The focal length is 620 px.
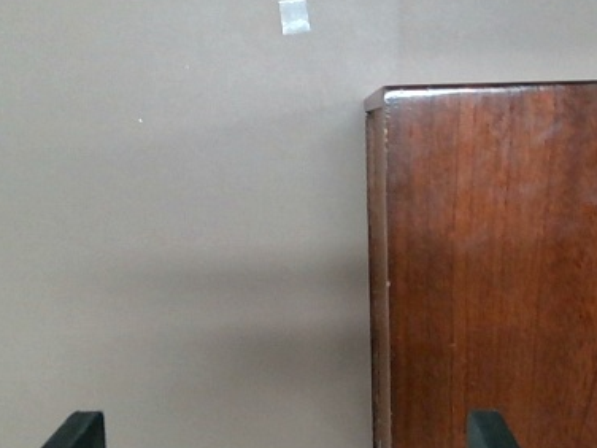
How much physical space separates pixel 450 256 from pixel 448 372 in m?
0.07

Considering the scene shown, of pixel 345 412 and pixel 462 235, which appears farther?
pixel 345 412

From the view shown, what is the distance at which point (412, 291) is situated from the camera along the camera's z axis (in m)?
0.36

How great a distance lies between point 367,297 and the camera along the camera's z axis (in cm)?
57.2

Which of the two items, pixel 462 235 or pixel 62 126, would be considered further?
pixel 62 126

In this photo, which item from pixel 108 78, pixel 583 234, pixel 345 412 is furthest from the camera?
pixel 345 412

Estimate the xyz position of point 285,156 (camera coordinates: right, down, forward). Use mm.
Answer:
(-12, -61, 555)

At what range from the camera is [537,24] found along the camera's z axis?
1.725ft

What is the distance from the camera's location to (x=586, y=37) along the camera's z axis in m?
0.53

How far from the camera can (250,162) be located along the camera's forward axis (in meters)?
0.56

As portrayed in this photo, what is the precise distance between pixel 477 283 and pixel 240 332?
28.5 centimetres

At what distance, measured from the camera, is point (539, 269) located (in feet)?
1.16

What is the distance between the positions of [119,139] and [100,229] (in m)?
0.09

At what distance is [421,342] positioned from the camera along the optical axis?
0.36 m

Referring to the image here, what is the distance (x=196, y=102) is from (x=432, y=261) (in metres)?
0.29

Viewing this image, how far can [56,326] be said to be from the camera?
0.59m

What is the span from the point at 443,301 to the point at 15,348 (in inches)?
16.93

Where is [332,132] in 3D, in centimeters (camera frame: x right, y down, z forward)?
(3.1, -8.2, 55.0)

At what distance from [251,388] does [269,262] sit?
122mm

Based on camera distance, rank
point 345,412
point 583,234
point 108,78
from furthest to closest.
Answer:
1. point 345,412
2. point 108,78
3. point 583,234

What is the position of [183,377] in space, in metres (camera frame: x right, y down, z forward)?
(-0.108, 0.144, 0.592)

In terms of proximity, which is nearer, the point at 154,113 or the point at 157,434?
the point at 154,113

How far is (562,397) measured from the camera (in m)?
0.36
